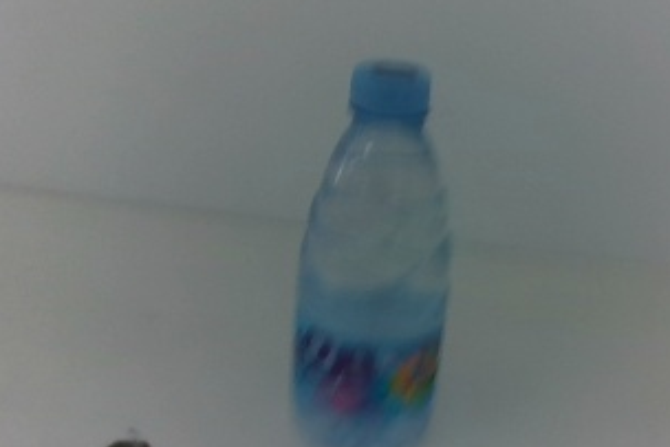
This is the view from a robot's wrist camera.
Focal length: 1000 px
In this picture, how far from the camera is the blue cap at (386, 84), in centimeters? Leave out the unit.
38.2
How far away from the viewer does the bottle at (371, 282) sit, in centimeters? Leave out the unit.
40.3
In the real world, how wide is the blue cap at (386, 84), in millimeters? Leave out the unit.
30
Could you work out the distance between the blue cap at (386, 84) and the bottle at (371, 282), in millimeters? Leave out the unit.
80
